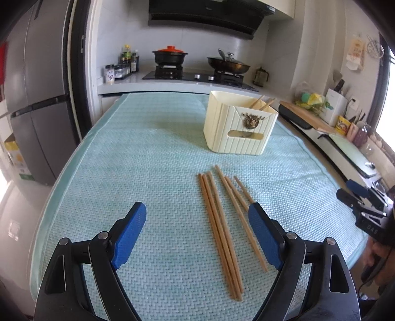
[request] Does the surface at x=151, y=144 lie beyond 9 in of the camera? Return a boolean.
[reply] true
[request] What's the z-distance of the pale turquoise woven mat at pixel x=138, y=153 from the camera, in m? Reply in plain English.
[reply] In this image, the depth of the pale turquoise woven mat at pixel x=138, y=153 is roughly 0.336 m.
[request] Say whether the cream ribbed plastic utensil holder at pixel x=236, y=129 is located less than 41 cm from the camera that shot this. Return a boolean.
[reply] true
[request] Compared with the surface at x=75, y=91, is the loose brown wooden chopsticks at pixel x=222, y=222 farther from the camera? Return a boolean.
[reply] false
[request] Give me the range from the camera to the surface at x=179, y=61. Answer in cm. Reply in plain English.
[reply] In camera coordinates, the surface at x=179, y=61 has a depth of 86.2 cm.
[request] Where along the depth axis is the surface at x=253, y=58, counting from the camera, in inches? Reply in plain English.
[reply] The depth of the surface at x=253, y=58 is 44.0 in.
